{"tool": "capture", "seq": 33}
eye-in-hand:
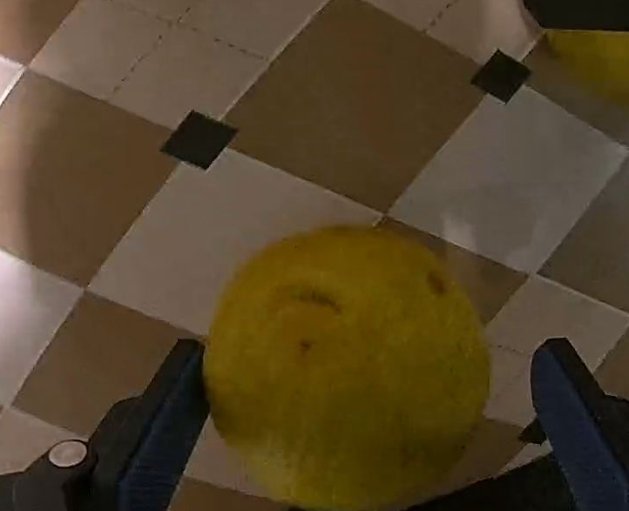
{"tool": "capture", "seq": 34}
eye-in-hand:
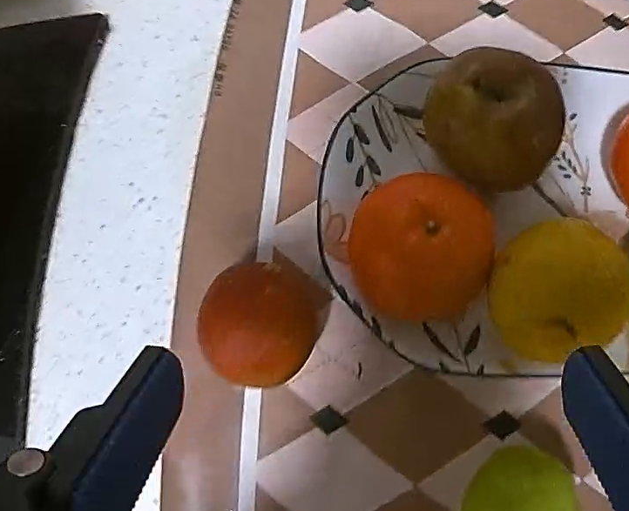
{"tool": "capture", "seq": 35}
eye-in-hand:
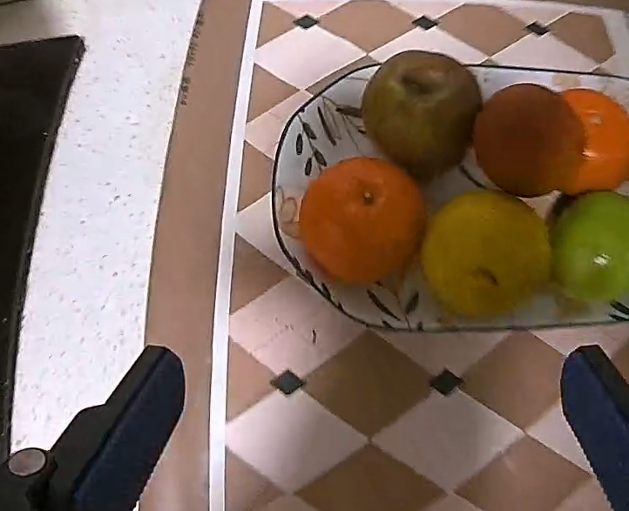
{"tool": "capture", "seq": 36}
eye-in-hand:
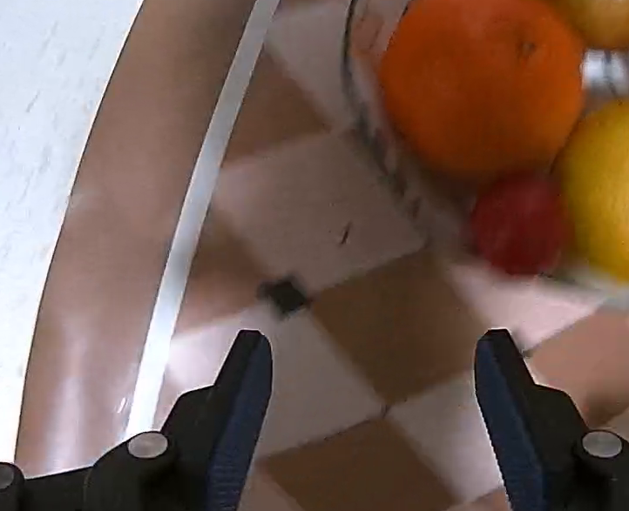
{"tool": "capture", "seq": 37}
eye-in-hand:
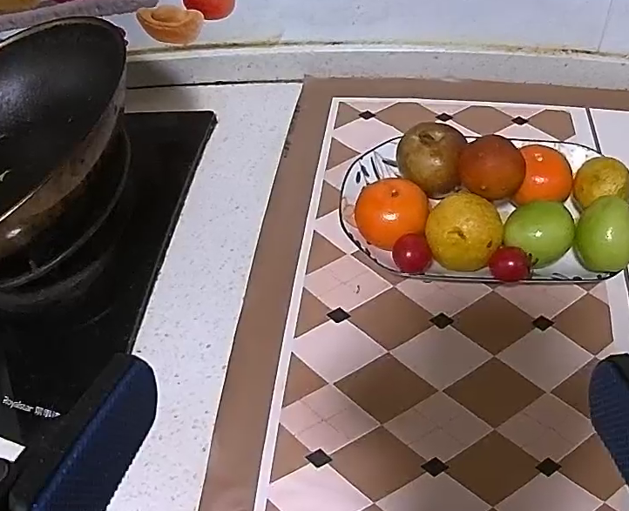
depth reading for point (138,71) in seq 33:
118 mm.
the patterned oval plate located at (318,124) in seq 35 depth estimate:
302 mm.
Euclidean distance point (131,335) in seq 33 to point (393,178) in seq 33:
81 mm.
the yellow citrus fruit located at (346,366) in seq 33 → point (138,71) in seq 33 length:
83 mm.
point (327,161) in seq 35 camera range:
304 mm.
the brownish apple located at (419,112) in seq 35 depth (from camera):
252 mm.
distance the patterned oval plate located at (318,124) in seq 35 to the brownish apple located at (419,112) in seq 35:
71 mm.
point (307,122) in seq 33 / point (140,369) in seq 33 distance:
80 mm.
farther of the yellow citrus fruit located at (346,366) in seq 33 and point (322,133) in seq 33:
Point (322,133) in seq 33.
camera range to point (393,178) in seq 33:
134 mm.
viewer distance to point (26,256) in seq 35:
314 mm.
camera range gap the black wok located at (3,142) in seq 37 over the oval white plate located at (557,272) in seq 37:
111 mm.
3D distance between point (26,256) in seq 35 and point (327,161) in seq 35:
205 mm.
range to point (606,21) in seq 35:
337 mm.
